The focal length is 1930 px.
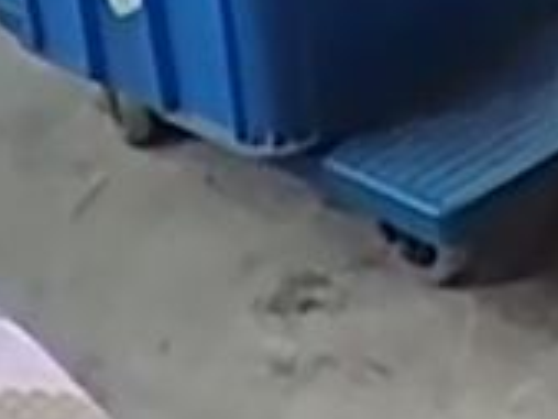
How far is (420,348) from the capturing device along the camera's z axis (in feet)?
5.92

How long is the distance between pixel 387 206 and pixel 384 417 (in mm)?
190

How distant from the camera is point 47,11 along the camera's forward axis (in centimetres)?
197.6

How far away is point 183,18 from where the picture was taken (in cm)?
176.5

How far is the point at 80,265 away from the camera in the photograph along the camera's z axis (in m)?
1.96

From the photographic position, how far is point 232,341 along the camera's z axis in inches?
73.37

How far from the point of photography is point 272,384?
1793 mm

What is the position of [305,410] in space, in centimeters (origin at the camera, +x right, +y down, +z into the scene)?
(2.3, 18.1, 174.4)

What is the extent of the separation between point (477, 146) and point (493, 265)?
0.14 m

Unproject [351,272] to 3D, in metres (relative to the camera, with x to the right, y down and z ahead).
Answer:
(0.071, 0.062, 1.908)

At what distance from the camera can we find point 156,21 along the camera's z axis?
1809 millimetres

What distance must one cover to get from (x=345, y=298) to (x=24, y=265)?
330 millimetres

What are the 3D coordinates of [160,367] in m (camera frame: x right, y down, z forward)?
(-0.113, 0.150, 1.830)

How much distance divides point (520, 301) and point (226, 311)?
11.43 inches

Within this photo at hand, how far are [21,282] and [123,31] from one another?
0.931ft

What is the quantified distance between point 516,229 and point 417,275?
11.0cm

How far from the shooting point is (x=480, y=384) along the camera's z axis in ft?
5.69

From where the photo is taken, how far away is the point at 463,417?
1.70 meters
